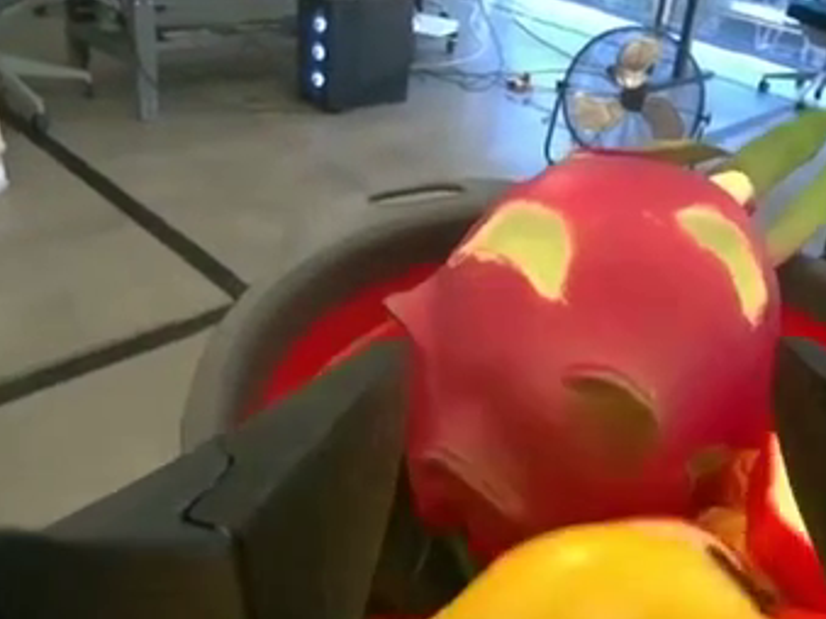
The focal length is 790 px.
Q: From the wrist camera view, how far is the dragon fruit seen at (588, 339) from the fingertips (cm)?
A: around 4.4 cm
